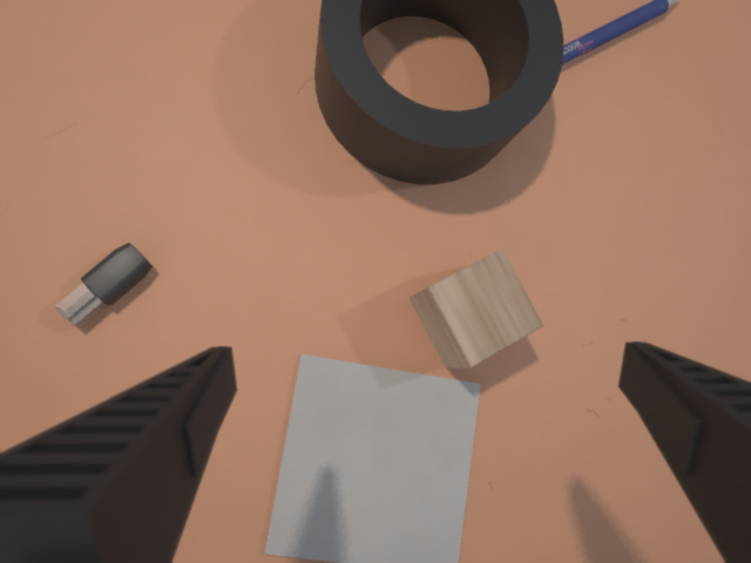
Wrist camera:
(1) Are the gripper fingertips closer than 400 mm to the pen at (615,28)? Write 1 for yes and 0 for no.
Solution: 1
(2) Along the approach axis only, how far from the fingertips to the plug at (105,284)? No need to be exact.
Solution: 97 mm
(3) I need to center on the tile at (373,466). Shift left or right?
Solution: left
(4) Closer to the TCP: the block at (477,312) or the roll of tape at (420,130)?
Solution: the block
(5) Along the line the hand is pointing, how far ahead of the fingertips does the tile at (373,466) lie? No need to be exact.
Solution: 84 mm
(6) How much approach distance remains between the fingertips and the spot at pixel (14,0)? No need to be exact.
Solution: 166 mm
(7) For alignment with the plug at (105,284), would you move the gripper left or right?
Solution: left
